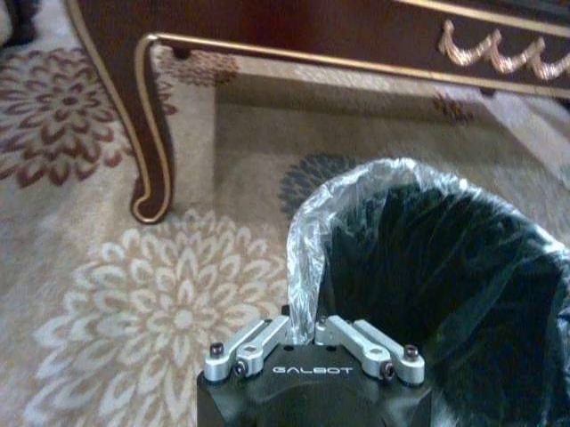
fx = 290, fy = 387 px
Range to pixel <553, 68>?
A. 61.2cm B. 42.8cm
A.
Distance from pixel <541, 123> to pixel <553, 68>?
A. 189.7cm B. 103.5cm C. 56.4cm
B.
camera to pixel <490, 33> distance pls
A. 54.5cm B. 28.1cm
A.
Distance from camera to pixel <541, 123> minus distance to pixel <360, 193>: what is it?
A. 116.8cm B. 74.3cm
A.
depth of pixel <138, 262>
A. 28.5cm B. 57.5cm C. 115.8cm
B.
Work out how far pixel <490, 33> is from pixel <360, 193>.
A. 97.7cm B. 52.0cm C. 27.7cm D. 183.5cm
B.
